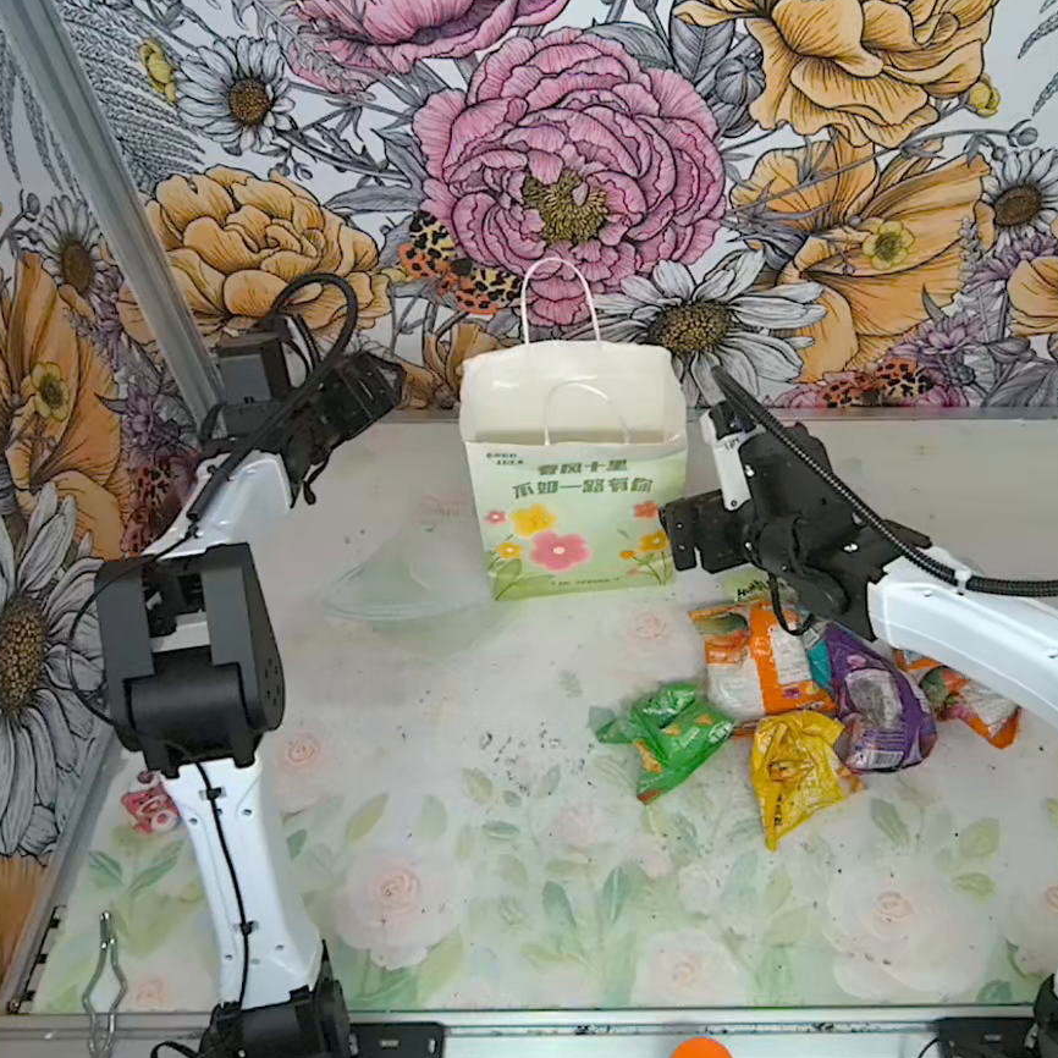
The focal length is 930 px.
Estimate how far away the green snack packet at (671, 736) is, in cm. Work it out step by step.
Opposite edges: (645, 697), (697, 774)
True span ≈ 9.2 cm
Span in the image = √((697 - 645)² + (774 - 697)²) = 93 px
Distance from the camera = focal length · true span / span in the image = 930 · 9.2 / 93 = 92.0 cm
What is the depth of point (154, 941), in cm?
82.4
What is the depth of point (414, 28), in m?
0.896
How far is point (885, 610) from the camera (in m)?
0.634
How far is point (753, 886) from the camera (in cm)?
85.3
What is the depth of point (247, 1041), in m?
0.650
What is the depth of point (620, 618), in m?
1.043
